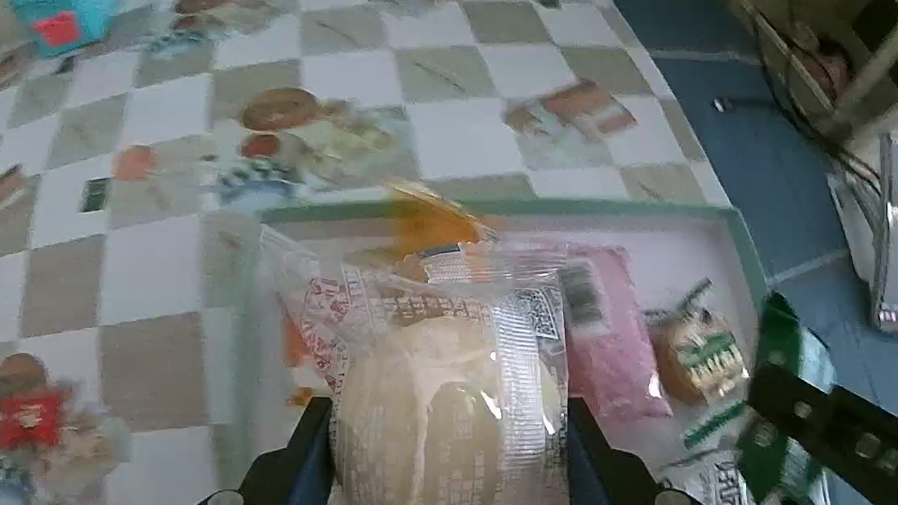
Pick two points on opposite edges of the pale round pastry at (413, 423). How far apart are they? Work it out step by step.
Physical size ≈ 4.4 cm
Opposite edges: (349, 369), (498, 493)
Size in the image = √((498 - 349)² + (493 - 369)²) = 194 px
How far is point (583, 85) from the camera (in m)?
0.341
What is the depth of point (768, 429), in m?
0.142
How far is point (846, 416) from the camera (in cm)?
8.7
